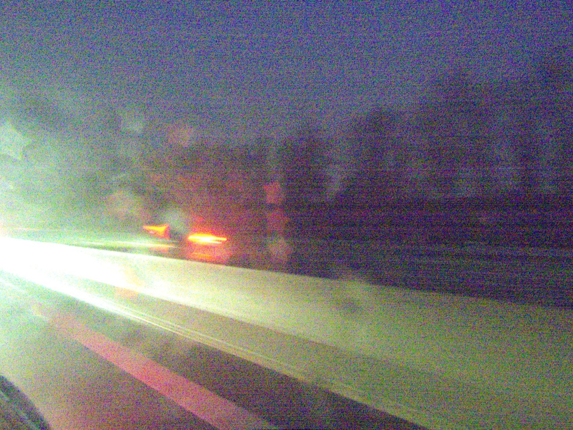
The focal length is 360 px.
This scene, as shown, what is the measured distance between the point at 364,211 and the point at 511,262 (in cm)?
1877

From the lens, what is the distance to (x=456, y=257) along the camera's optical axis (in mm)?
27698

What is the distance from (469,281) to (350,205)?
106 feet

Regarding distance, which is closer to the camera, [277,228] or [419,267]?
[419,267]

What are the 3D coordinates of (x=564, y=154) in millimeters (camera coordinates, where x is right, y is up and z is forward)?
(22836, 4771, 28798)

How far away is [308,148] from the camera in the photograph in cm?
4860

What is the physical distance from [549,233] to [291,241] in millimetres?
23244

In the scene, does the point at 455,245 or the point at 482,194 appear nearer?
the point at 455,245

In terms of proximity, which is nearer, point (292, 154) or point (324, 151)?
point (292, 154)

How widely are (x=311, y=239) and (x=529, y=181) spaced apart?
22259mm

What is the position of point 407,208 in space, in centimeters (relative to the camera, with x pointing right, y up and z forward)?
(1322, 74, 3878)

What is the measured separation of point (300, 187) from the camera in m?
48.5

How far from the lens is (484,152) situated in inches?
1414

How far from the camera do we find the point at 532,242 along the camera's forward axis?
27.1 metres

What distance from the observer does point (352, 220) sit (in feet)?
135

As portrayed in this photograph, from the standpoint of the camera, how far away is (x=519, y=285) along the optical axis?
12.0m

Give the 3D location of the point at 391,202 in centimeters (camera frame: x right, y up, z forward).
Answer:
(1215, 138, 4089)

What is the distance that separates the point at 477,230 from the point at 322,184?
2086 cm

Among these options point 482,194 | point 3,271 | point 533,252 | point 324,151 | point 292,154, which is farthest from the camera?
point 324,151

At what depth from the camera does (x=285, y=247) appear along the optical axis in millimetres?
40395

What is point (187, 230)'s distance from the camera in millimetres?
60371

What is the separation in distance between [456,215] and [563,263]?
30.5ft

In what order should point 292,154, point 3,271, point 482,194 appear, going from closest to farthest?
point 3,271
point 482,194
point 292,154
